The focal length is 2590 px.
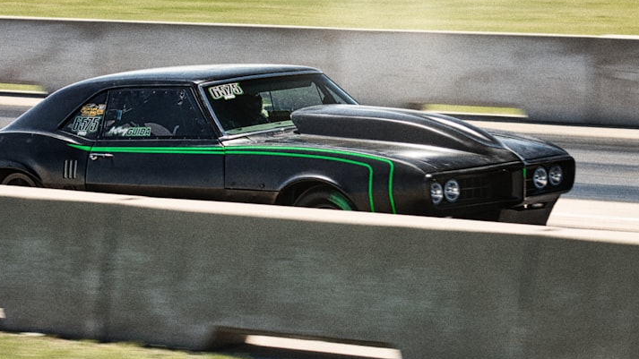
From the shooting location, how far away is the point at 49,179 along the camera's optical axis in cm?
1781

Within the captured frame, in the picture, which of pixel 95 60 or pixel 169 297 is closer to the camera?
pixel 169 297

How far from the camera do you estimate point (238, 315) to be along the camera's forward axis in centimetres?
1236

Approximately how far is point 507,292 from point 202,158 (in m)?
5.65

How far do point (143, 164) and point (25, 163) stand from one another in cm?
130

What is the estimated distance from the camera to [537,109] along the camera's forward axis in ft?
96.0

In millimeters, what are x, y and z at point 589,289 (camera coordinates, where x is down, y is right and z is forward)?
(462, 1130, 10862)

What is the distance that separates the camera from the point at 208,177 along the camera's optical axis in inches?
648

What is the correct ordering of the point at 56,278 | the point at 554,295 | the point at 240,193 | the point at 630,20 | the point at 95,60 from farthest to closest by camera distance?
the point at 630,20, the point at 95,60, the point at 240,193, the point at 56,278, the point at 554,295

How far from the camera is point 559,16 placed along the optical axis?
136ft

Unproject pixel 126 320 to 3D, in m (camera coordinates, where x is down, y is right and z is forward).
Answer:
(0.70, -0.96, 12.86)

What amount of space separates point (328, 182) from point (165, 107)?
2.42m

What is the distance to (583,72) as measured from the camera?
1128 inches

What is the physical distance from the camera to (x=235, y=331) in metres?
12.4

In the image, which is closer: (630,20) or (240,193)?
(240,193)

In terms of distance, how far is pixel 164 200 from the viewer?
42.2 feet

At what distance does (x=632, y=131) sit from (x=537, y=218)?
408 inches

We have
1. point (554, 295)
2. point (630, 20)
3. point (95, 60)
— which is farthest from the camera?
point (630, 20)

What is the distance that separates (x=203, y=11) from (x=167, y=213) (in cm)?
3320

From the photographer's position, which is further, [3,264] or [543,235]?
[3,264]

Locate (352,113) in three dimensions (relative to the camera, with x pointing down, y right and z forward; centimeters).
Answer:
(-43, 22, 1694)

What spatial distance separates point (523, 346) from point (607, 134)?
556 inches

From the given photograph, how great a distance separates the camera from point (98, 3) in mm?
48243
